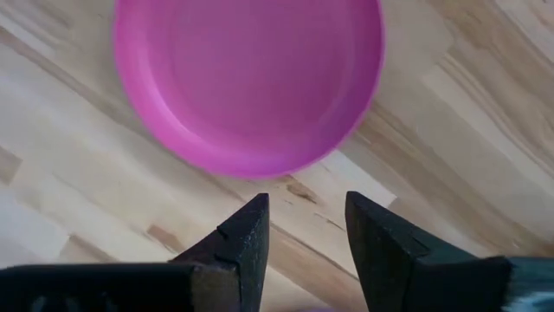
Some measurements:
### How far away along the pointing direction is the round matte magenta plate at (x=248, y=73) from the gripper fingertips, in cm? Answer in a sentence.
I'd say 14.3cm.

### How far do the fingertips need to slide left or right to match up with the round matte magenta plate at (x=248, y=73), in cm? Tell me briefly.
3.8cm to the left or so.

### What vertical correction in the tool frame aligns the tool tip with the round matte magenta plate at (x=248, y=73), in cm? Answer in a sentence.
You'd move 3.9cm up.

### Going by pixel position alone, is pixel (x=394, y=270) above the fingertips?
No.

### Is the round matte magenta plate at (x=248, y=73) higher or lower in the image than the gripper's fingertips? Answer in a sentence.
In the image, the round matte magenta plate at (x=248, y=73) appears higher than the gripper's fingertips.

